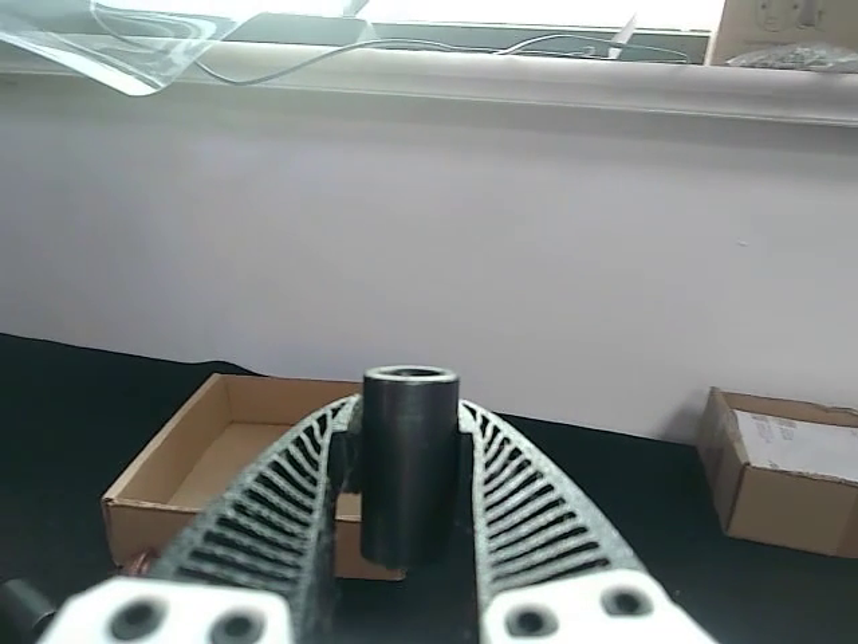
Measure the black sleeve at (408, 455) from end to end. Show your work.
True size ≈ 4.1 cm
Endpoints: (404, 569), (412, 365)
Apparent size = sqrt((412 - 404)^2 + (569 - 365)^2) = 204 px
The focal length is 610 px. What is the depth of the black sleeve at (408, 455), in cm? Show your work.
Distance from the camera = focal length * true size / apparent size = 610 * 4.1 / 204 = 12.3 cm
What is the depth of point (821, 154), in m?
0.40
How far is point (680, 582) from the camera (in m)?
0.33
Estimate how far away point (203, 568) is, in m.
0.09
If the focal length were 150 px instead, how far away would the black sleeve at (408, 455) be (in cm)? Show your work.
Distance from the camera = focal length * true size / apparent size = 150 * 4.1 / 204 = 3.0 cm
